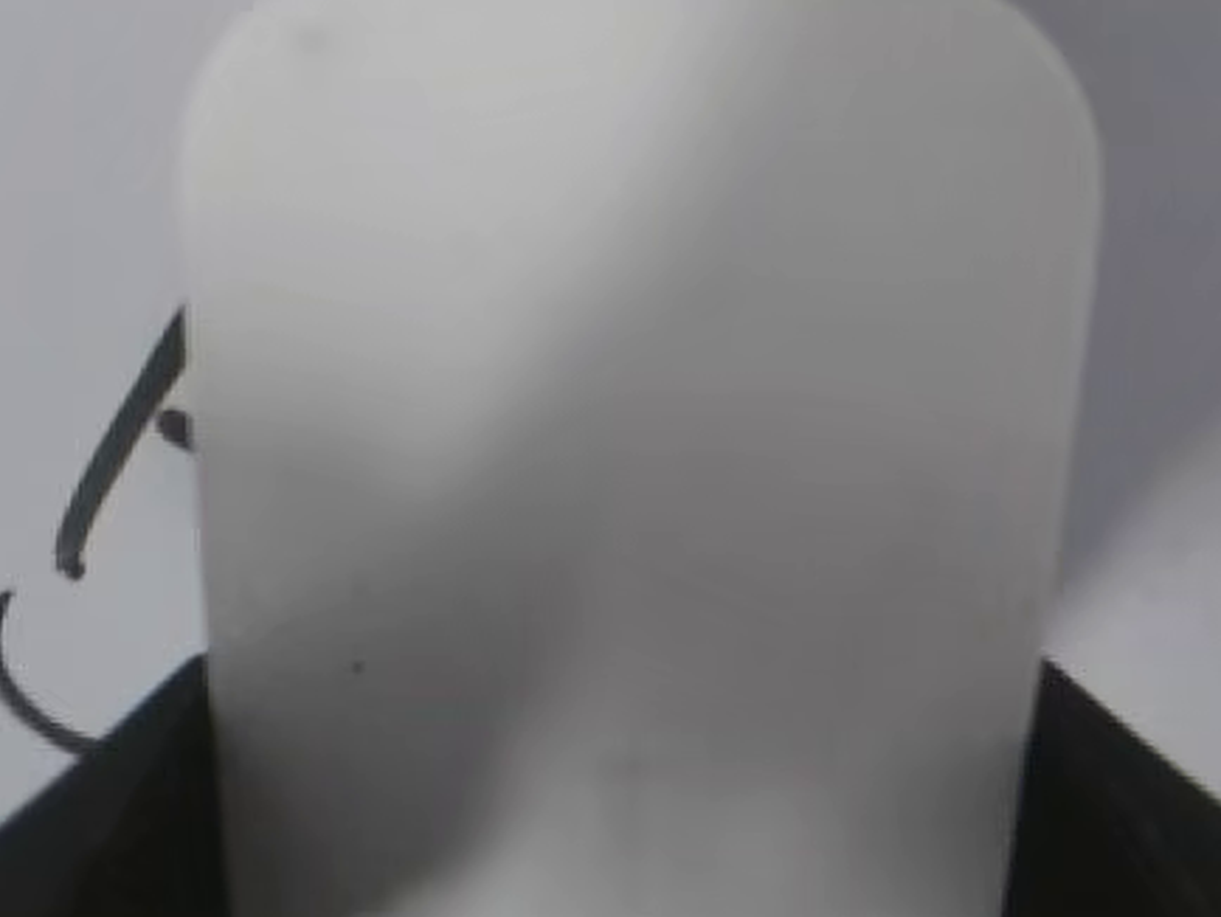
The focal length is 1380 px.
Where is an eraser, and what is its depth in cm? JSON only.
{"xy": [640, 507], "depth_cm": 9.6}
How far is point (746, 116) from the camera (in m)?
0.088
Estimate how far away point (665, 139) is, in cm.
8.9
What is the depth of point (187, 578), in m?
0.158
